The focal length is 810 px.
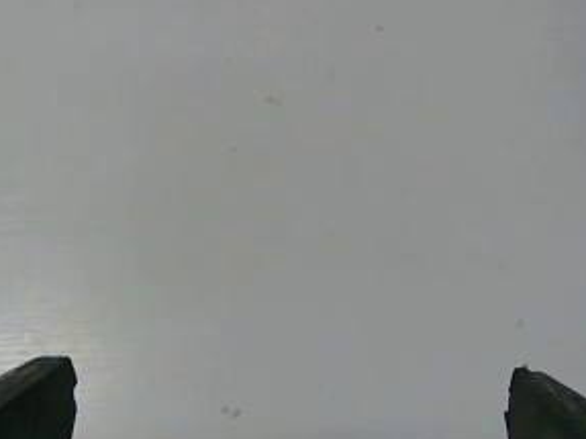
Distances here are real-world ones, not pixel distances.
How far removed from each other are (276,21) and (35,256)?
17.5cm

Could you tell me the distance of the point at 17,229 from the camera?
37.4 centimetres

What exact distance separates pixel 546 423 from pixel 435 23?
0.371 meters

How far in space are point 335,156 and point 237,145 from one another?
52mm

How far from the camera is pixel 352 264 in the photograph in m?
0.412

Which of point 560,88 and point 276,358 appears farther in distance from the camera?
point 560,88

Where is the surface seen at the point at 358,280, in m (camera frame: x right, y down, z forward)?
(0.034, 0.032, 0.411)

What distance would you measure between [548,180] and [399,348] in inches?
5.30

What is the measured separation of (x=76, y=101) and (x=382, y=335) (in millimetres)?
190

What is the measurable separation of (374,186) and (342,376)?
10.2cm

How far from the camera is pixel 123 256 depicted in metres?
0.384

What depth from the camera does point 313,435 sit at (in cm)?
38.5

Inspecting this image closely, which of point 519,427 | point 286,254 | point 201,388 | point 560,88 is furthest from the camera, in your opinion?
point 560,88

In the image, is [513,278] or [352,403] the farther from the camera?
[513,278]

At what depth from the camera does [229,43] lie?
42.5 centimetres

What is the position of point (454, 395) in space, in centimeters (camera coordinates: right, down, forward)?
(8.4, 9.2, 40.9)

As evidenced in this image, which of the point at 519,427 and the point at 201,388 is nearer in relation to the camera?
the point at 519,427

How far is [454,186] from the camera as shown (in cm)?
43.8

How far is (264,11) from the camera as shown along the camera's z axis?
0.434m

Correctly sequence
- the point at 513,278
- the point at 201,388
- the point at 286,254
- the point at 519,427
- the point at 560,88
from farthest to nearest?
the point at 560,88, the point at 513,278, the point at 286,254, the point at 201,388, the point at 519,427

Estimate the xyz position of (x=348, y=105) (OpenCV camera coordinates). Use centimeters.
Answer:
(3.0, -6.0, 43.4)

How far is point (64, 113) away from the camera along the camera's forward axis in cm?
39.3

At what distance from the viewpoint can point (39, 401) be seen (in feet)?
0.435
